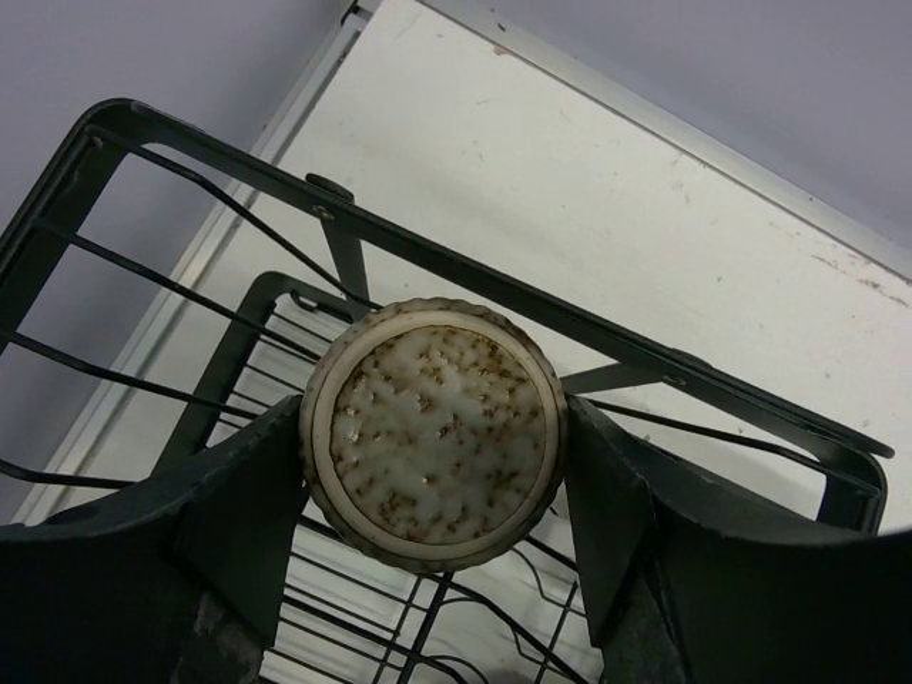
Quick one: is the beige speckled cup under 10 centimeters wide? Yes.
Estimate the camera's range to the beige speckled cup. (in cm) I'd estimate 13.1 centimeters.
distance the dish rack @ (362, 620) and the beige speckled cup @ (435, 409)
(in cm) It comes to 25.9 centimeters.
